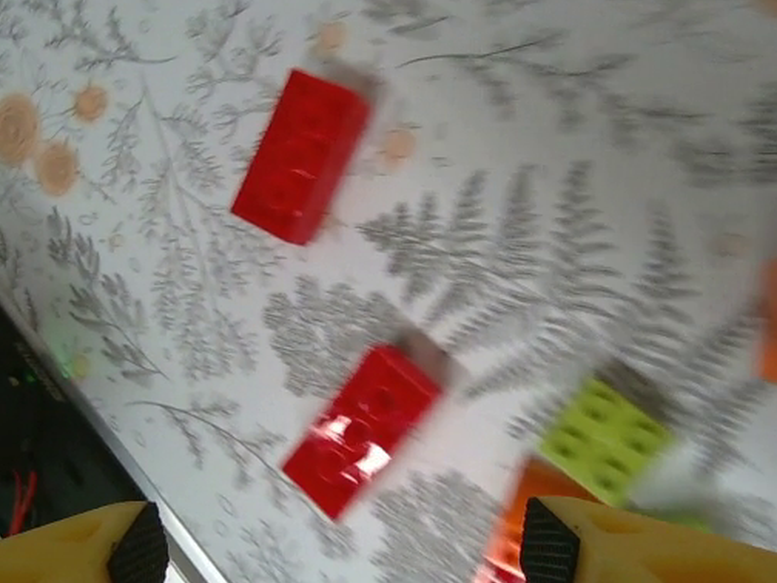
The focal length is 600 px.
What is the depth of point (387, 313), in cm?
24.7
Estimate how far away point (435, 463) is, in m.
0.238
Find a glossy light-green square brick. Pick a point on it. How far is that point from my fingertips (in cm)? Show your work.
Where the fingertips would meet: pixel (345, 528), depth ≈ 9.3 cm
Glossy light-green square brick: pixel (602, 441), depth ≈ 19.7 cm
Ahead = object depth - fingertip depth = 19.7 - 9.3 = 10.4 cm
Right of the fingertips ≈ 8.6 cm
Down from the fingertips ≈ 1.2 cm
Straight-line distance = √(ahead² + right² + down²) = √(10.4² + 8.6² + 1.2²) = 13.5 cm
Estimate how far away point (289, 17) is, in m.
0.267
